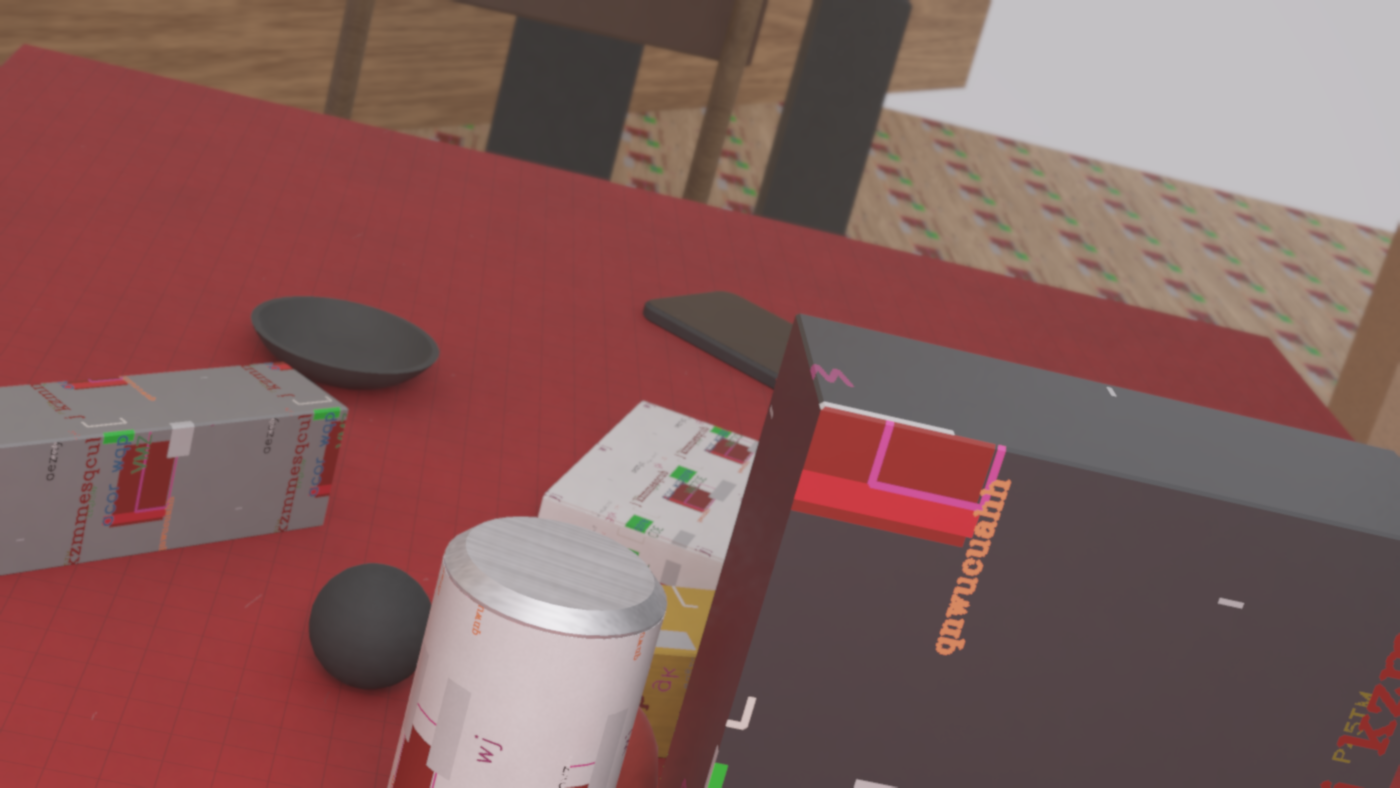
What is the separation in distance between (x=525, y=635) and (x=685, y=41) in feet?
6.05

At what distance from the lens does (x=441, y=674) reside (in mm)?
515

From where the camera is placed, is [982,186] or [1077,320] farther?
[982,186]

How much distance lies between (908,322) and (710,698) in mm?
703

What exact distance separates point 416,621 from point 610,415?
295mm

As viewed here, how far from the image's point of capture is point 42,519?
0.72 meters

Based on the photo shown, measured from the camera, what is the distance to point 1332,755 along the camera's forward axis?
52.0cm

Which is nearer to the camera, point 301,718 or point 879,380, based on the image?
point 879,380

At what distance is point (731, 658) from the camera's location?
52.1 centimetres

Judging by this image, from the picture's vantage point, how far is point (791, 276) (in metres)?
1.25

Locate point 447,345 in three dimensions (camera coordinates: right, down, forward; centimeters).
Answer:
(-11.3, -2.2, 101.2)

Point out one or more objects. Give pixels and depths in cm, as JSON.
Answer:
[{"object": "bowl", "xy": [343, 342], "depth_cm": 97.1}]

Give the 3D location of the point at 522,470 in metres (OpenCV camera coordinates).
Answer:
(-0.071, 0.031, 0.905)

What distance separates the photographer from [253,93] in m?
3.78

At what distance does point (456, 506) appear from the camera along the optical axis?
85.8 cm

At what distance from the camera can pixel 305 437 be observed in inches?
31.01

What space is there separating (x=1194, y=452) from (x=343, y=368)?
0.47 metres

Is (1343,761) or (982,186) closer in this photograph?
(1343,761)
